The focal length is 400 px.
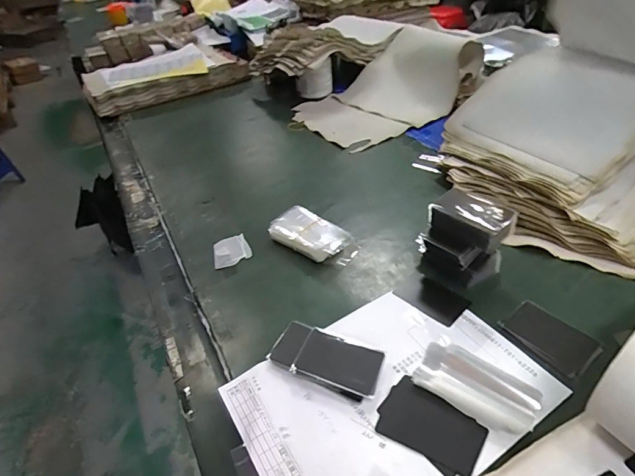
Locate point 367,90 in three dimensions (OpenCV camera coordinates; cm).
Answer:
(13.8, -40.3, 109.0)

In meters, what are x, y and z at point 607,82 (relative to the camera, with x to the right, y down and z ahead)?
(0.471, -0.253, 0.649)

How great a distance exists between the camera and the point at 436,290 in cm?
51.9

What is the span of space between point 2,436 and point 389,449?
1.39 metres

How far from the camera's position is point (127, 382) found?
4.372 ft

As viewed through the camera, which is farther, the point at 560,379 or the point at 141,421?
the point at 141,421

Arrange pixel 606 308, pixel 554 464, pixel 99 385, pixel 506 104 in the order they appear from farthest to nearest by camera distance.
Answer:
pixel 99 385 > pixel 506 104 > pixel 606 308 > pixel 554 464

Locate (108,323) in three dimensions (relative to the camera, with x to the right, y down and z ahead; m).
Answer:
(-0.812, 0.334, 1.552)

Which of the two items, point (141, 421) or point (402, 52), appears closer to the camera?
point (402, 52)

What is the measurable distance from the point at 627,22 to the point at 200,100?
3.205ft

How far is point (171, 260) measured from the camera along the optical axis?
0.62m

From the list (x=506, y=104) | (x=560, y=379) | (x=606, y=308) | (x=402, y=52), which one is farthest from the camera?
(x=402, y=52)

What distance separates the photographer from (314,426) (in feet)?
1.28

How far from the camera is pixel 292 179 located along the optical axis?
72.6 centimetres

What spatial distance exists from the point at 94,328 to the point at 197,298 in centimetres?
123.9

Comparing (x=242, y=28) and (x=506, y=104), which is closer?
(x=506, y=104)

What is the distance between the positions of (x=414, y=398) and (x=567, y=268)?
0.953 ft

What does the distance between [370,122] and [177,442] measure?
1.05 metres

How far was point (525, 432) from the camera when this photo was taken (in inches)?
14.49

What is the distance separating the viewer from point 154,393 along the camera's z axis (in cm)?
127.6

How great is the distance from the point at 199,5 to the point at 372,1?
84.9 cm

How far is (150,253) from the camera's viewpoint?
0.64 metres

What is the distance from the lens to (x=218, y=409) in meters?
0.61
